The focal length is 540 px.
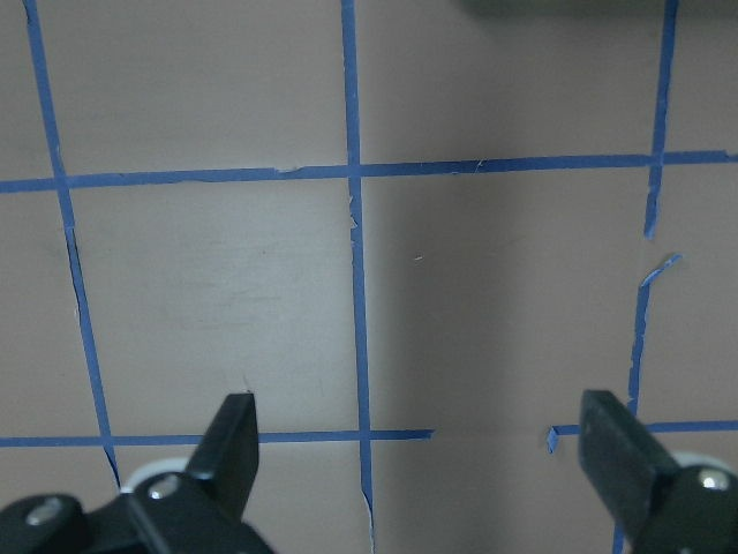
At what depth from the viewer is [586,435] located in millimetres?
139

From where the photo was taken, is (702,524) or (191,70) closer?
(702,524)

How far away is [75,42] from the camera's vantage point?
1.339ft

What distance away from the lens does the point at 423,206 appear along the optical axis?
43.6 centimetres

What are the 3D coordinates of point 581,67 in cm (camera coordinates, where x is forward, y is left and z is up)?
(40.7, -15.3, 15.7)

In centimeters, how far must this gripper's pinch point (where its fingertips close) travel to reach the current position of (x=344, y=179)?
29.8

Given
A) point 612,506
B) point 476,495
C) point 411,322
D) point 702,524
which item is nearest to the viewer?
point 702,524

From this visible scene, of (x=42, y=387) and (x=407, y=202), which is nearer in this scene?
(x=407, y=202)

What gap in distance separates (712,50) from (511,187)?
0.580 feet

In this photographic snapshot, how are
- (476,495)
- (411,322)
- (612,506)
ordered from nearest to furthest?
(612,506), (411,322), (476,495)

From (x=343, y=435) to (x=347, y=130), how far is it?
0.268 meters

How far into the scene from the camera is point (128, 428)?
492 millimetres

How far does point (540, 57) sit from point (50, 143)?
0.388 meters

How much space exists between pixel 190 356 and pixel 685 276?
42.6 cm

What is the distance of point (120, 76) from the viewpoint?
414 millimetres

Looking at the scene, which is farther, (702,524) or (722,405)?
(722,405)

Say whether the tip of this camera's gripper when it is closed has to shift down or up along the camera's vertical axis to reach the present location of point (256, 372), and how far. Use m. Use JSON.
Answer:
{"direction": "down", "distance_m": 0.047}

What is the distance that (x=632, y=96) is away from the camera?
41.1 centimetres

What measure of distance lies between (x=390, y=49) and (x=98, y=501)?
488 millimetres

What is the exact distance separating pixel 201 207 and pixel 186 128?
0.062m

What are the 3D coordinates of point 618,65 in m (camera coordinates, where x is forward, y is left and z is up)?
(0.406, -0.181, 0.158)

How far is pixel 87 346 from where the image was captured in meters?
0.472

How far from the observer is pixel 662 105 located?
0.413 metres

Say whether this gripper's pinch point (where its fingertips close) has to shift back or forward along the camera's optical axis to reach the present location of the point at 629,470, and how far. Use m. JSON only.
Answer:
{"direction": "back", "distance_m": 0.045}

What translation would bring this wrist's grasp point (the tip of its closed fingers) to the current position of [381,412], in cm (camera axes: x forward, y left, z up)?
(32.5, 0.9, -8.5)

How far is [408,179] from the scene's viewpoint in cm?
43.1

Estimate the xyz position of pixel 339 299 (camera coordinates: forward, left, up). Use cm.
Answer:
(45.7, 3.3, -2.1)
